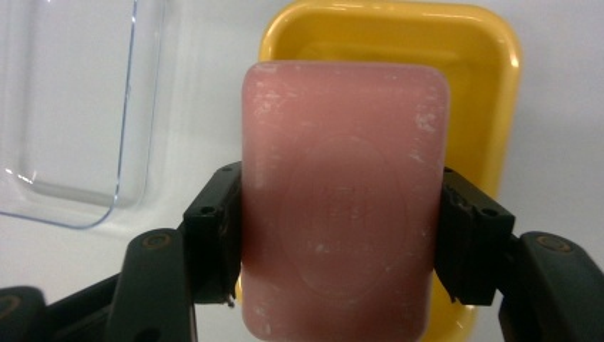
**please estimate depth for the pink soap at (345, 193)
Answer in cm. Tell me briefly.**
The pink soap at (345, 193) sits 6.8 centimetres from the camera.

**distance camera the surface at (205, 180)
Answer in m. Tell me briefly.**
The surface at (205, 180) sits 0.165 metres from the camera.

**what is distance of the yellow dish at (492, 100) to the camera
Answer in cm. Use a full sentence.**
From the lens, the yellow dish at (492, 100) is about 10.9 centimetres away.

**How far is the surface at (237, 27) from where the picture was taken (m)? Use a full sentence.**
In this image, the depth of the surface at (237, 27) is roughly 0.156 metres.

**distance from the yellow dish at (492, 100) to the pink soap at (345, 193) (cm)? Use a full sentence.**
As the crow flies, the yellow dish at (492, 100) to the pink soap at (345, 193) is 7.8 centimetres.

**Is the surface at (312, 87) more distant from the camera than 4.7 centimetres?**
yes

